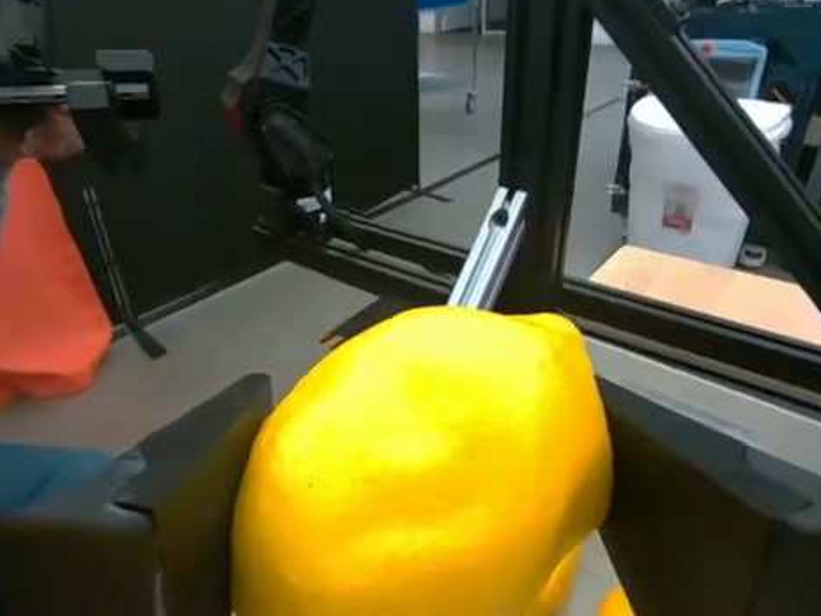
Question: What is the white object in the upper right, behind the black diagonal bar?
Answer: It is a white bucket with a label on its side.

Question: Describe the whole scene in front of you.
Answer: My gripper's two dark jaws are holding a bright yellow lemon up close, with more yellow fruit partly visible below it. Behind it are black metal frame bars, a dark panel and a grey floor. Bright orange material is on the left, and a white bucket stands in the background on the right.

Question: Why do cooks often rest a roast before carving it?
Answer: Resting lets the juices settle back into the meat, so less runs out when it is cut.

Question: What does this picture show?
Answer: It shows a yellow lemon held between the dark jaws of my gripper, with a workshop-like space and black framing behind it.

Question: Please report the distance between the lens and the orange-yellow lemon at pixel x=429, y=466.
Answer: 7.1 cm

